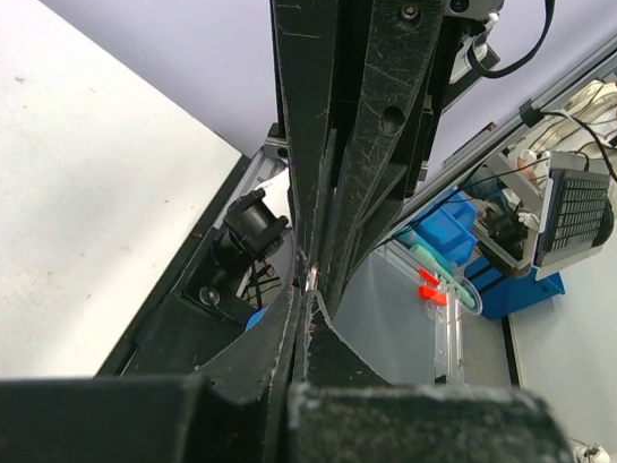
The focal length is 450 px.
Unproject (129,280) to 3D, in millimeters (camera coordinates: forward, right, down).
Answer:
(571, -229, 62)

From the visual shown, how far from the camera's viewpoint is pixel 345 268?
0.163 meters

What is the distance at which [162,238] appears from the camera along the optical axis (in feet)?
2.090

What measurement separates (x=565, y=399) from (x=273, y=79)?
231.9 centimetres

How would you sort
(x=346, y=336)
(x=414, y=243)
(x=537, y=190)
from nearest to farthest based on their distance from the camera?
(x=346, y=336) < (x=537, y=190) < (x=414, y=243)

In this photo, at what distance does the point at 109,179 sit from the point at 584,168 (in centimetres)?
73.8

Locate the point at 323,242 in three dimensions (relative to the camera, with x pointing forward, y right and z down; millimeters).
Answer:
(165, 6, 4)

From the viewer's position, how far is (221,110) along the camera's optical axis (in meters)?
0.865

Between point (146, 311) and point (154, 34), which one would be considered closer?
point (146, 311)

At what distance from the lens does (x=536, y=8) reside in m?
0.631

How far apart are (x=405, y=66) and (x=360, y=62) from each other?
23 mm

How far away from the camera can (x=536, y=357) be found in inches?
99.99

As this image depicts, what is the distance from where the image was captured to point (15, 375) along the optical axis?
17.26 inches

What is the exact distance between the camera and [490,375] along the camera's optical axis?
2.448 metres

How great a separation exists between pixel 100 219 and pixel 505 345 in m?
2.732

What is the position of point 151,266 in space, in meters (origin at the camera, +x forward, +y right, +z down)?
(0.600, -0.211, 0.047)

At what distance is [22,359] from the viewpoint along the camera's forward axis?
0.450 metres

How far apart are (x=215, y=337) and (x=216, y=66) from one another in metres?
0.492

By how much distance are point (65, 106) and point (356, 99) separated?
2.066 feet

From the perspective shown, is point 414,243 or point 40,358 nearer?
point 40,358

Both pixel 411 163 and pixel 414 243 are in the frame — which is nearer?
pixel 411 163

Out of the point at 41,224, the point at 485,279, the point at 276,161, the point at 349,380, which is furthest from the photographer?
the point at 485,279

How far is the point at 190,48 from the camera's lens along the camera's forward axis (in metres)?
0.801
